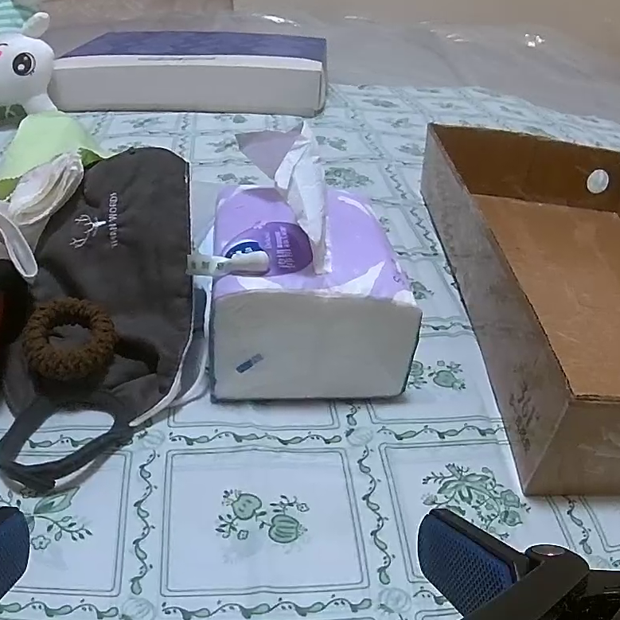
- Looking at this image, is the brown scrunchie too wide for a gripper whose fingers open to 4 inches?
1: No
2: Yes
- 1
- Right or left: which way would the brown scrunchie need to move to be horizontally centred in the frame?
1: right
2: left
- 1
